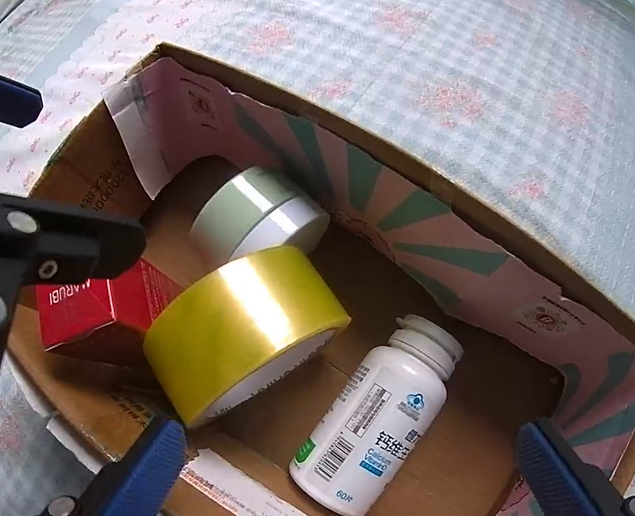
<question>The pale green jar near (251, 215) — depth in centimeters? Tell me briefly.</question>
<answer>Looks like 18.4 cm.</answer>
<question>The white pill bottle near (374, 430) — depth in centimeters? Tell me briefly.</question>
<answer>Looks like 16.8 cm.</answer>
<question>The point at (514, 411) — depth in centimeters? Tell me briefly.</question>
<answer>Looks like 20.2 cm.</answer>
